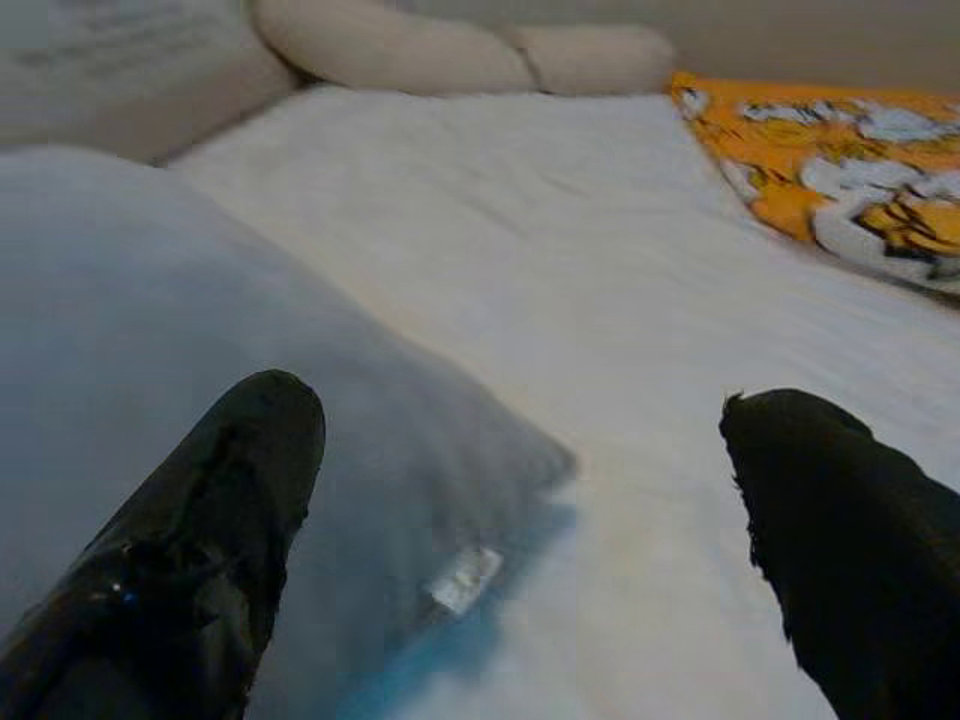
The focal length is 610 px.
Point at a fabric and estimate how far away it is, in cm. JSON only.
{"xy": [851, 171], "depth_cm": 71.7}
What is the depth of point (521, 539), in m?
0.313
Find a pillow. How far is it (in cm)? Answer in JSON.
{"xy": [567, 63], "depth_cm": 103.9}
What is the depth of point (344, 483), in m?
0.198
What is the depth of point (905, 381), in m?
0.420
